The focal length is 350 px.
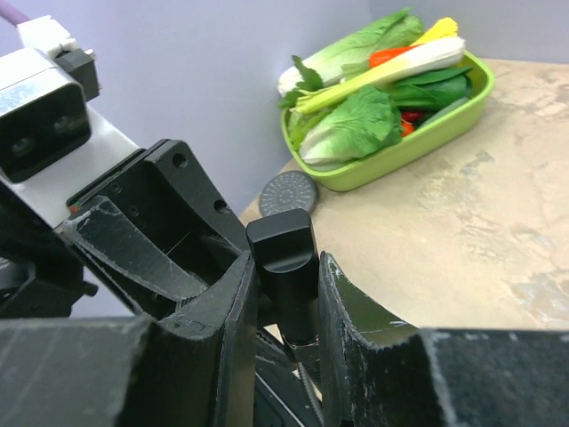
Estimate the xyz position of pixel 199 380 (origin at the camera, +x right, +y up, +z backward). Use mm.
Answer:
(-14, -24, -51)

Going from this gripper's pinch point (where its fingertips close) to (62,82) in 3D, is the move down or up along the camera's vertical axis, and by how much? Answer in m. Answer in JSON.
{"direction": "up", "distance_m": 0.071}

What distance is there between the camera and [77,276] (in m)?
0.260

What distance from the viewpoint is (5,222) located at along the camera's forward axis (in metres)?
0.213

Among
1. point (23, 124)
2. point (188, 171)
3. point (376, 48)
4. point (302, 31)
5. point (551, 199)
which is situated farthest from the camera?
point (302, 31)

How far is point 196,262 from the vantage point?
20.6 cm

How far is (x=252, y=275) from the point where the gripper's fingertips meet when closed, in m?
0.034

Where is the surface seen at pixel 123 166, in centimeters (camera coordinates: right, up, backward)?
(-8.7, 2.7, -18.0)

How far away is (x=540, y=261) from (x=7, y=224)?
0.552 metres

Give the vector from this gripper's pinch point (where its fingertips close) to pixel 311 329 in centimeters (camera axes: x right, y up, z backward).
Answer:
(1.0, -3.1, -0.5)

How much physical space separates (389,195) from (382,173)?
4.3cm

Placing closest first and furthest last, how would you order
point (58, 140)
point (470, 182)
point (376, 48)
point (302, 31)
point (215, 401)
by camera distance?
point (215, 401)
point (58, 140)
point (470, 182)
point (376, 48)
point (302, 31)

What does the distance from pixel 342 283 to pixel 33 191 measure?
0.478ft

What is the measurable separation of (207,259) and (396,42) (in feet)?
2.058

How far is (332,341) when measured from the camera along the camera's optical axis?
0.081 meters

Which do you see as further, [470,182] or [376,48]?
[376,48]

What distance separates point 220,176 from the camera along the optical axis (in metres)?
0.712

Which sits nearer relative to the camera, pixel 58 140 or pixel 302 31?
pixel 58 140

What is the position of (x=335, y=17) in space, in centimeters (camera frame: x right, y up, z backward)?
(9.6, 44.0, -75.8)

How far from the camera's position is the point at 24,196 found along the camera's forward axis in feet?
0.511

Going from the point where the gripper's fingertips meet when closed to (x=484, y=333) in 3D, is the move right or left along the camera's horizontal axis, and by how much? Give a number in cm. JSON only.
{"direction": "right", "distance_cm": 2.0}

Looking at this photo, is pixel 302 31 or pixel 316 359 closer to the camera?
pixel 316 359

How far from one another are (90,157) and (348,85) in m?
0.501

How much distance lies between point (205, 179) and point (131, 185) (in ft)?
0.122

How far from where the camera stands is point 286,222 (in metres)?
0.130

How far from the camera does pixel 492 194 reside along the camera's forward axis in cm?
52.8

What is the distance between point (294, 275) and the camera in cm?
13.0
